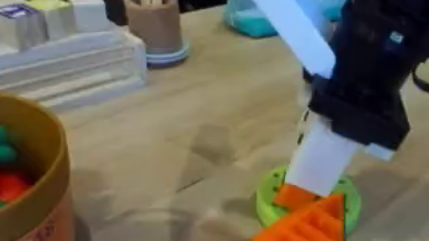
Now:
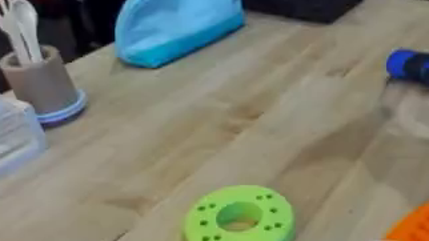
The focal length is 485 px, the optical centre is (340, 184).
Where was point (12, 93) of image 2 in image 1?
[128, 28]
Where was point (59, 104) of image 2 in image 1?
[165, 48]
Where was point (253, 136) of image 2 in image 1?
hidden
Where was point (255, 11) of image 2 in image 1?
hidden
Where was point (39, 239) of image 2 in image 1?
[124, 164]
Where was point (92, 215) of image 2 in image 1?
[175, 155]
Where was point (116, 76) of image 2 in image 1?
[219, 36]
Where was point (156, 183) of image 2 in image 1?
[237, 142]
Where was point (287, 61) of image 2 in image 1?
hidden
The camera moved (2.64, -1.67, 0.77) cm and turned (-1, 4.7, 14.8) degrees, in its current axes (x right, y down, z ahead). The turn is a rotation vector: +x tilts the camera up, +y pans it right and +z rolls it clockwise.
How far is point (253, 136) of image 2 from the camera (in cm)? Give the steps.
Same point in image 1: hidden, so can't triangulate
Depth by eye ~ 53.0 cm
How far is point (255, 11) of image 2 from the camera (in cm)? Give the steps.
Same point in image 1: hidden, so can't triangulate
Depth by eye ~ 84.2 cm
